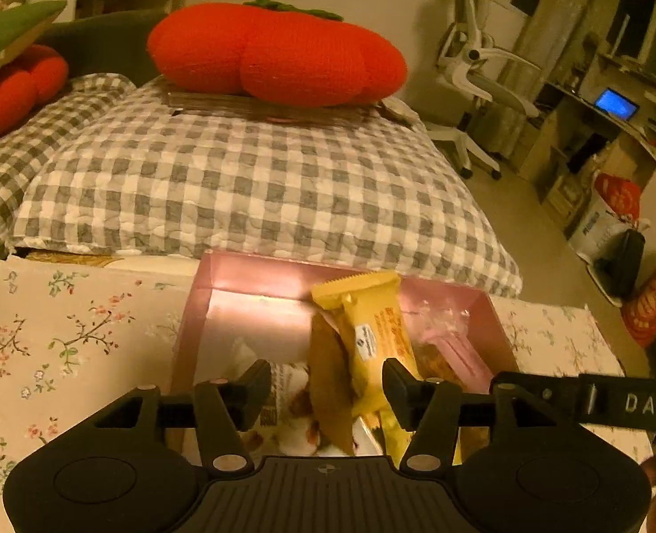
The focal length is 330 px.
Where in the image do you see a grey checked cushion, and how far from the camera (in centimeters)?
[238,189], 28.5 centimeters

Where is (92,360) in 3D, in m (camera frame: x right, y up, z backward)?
(-0.174, -0.066, -0.192)

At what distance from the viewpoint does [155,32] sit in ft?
1.03

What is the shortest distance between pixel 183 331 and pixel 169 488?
0.16 meters

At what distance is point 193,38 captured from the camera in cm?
28.3

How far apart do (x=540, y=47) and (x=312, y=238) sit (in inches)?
88.06

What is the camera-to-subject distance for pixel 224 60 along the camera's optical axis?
0.29 metres

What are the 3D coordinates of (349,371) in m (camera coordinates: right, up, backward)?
(0.014, -0.070, -0.212)

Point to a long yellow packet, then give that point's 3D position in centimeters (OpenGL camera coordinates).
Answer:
(371, 335), at (2.9, -4.6, -21.4)

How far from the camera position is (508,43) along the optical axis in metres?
1.56

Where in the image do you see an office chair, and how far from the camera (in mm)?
(473,78), 1237 mm

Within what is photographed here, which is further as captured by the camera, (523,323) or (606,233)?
(606,233)

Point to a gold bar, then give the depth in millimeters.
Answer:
(331, 406), 189 millimeters

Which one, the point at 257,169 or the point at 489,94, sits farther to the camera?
the point at 489,94

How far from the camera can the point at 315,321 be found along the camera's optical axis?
238mm

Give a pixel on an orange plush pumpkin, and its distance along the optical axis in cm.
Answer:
[278, 56], 29.2 cm

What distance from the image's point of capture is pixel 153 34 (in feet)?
1.03

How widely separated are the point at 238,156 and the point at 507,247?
1.20 meters

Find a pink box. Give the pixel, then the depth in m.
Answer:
[247, 269], 0.258 m

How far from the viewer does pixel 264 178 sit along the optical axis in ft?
0.97

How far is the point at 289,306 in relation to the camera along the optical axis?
27.7 centimetres

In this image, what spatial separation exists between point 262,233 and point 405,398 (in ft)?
0.73
